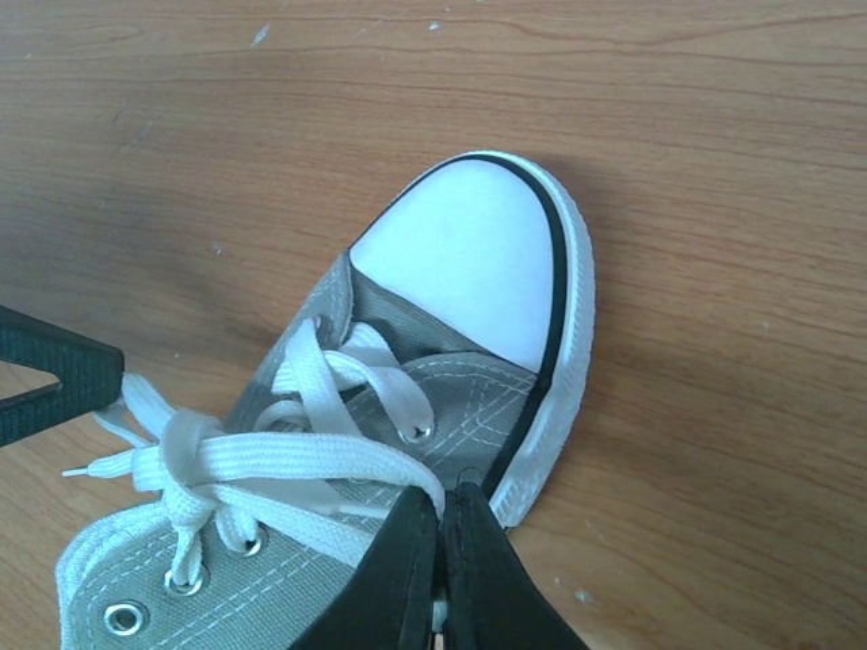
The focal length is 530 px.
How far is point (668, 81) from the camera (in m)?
0.183
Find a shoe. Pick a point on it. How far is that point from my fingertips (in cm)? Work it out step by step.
Where the fingertips would meet: at (439, 512), depth ~ 9.5 cm
Shoe: at (428, 366), depth ~ 13.1 cm
Ahead = object depth - fingertip depth = 13.1 - 9.5 = 3.6 cm
Right of the fingertips ~ -0.2 cm
Down from the fingertips ~ -2.3 cm
Distance = sqrt(ahead**2 + right**2 + down**2) = sqrt(3.6**2 + (-0.2)**2 + (-2.3)**2) = 4.3 cm
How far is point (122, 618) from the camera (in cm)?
12.4
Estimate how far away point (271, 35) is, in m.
0.269
